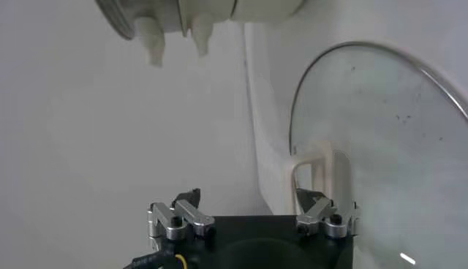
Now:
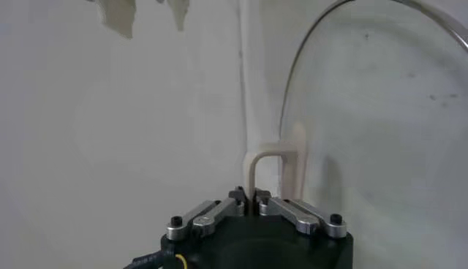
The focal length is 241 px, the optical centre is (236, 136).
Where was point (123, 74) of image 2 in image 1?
[143, 92]
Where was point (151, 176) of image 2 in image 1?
[171, 181]
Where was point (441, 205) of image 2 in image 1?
[409, 191]
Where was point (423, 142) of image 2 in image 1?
[396, 148]
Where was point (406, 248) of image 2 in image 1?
[390, 224]
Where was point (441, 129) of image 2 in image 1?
[405, 140]
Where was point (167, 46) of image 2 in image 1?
[181, 64]
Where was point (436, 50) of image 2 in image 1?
[398, 87]
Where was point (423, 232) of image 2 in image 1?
[400, 211]
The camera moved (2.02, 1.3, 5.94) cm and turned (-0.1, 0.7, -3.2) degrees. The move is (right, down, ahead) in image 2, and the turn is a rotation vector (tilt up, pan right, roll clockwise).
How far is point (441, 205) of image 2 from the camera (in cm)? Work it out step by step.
In image 1: (409, 191)
Lens distortion: small
Without the rotation = (409, 191) rotated by (0.1, -0.7, 3.2) degrees = (401, 199)
Parallax in x = 401 − 441 = -40 px
Pixels from centre = 401 − 236 = 165 px
Depth = (focal length × move right − pixels from centre × move ahead) / parallax = (241 × 2.02 − 165 × 5.94) / (-40) = (486.82 − 980.1) / (-40) = -493.28 / (-40) = 12.3 cm
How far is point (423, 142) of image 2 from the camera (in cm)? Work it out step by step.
In image 1: (396, 148)
Lens distortion: small
Without the rotation = (396, 148) rotated by (0.1, -0.7, 3.2) degrees = (391, 156)
Parallax in x = 391 − 423 = -32 px
Pixels from centre = 391 − 236 = 155 px
Depth = (focal length × move right − pixels from centre × move ahead) / parallax = (241 × 2.02 − 155 × 5.94) / (-32) = (486.82 − 920.7) / (-32) = -433.88 / (-32) = 13.6 cm
